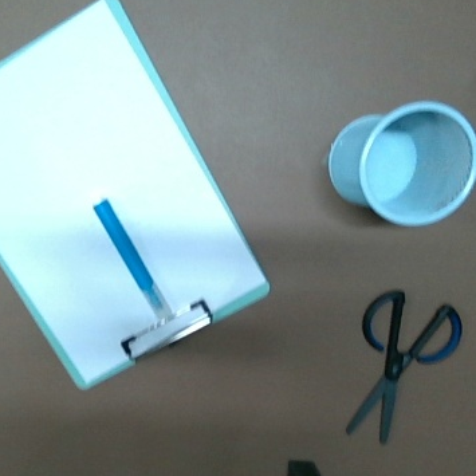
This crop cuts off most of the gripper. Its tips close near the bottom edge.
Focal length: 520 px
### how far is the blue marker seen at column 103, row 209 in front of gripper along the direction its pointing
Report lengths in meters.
0.334 meters along the approach axis.

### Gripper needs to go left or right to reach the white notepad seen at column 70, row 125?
The answer is left.

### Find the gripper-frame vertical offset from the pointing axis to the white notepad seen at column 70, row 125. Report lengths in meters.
Move the gripper 0.170 meters up.

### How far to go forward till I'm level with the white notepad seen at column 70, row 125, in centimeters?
33.9 centimeters more.

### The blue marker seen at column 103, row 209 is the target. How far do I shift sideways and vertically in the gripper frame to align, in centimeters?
Go 5.1 centimeters to the left and 9.2 centimeters up.

